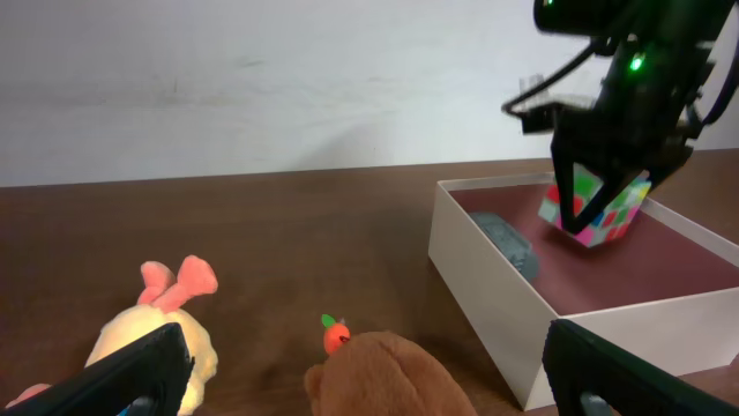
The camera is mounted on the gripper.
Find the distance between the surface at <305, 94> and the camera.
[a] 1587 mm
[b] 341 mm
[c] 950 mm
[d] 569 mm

[d]

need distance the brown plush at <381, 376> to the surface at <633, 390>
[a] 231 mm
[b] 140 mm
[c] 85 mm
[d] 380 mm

[b]

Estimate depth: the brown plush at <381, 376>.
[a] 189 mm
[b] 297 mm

[a]

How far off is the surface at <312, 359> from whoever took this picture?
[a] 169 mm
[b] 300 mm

[b]

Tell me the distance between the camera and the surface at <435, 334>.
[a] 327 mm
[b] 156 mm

[a]

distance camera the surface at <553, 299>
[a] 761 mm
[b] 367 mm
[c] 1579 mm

[b]

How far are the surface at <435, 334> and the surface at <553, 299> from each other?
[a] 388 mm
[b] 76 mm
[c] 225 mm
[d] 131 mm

[d]

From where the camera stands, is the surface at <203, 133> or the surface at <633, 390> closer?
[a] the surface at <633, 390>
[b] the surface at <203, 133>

[a]

